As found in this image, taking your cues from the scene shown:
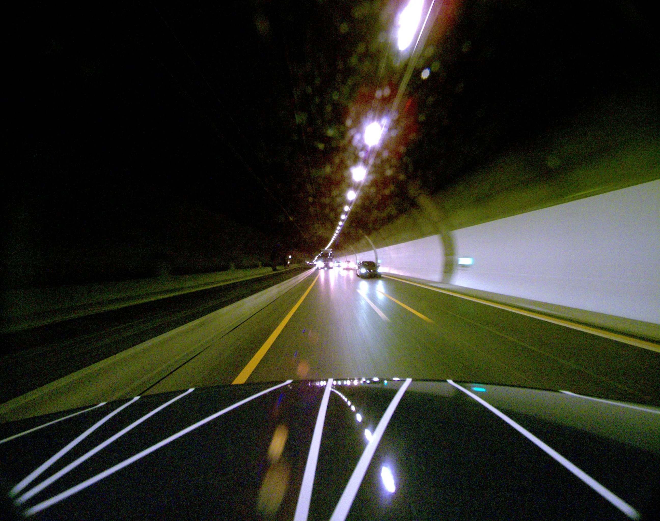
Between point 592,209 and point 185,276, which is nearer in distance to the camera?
point 592,209

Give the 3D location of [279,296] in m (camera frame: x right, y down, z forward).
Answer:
(-2.20, 1.41, 9.83)

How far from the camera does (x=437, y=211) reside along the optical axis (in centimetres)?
1306

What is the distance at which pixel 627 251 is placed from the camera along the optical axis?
5426mm

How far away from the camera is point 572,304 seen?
6542 millimetres

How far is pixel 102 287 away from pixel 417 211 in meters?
16.7

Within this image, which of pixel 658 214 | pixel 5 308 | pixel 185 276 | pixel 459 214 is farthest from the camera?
pixel 185 276

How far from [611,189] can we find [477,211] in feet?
15.4

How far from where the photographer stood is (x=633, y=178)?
197 inches

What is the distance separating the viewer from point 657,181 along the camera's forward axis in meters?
4.71

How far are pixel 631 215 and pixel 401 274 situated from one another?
16944 mm

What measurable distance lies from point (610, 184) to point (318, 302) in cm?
880

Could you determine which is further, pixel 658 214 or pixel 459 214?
pixel 459 214

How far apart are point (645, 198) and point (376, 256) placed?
2898cm

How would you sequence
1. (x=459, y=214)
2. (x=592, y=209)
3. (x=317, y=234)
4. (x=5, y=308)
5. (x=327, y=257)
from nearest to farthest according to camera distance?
(x=592, y=209) → (x=5, y=308) → (x=459, y=214) → (x=327, y=257) → (x=317, y=234)

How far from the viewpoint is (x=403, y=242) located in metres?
21.1

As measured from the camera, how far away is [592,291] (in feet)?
20.0

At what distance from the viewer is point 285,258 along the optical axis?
54.3 m

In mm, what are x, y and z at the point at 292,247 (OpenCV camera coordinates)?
(-9611, -3944, 57606)

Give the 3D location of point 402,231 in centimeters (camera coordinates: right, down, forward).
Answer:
(610, -267, 1983)

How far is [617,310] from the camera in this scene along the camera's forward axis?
551 cm

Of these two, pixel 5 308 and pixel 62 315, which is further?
pixel 62 315

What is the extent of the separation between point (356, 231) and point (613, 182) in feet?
99.7
